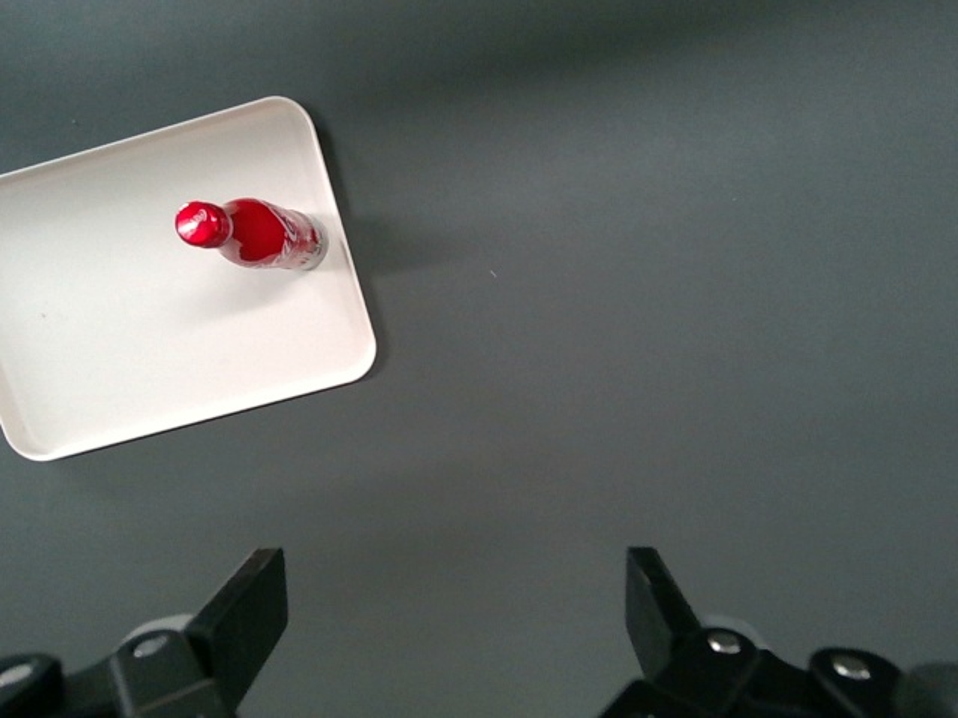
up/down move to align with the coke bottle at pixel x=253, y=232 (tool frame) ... 0.110 metres up
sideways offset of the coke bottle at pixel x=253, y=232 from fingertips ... 0.154 metres left
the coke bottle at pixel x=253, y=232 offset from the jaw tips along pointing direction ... 0.263 metres
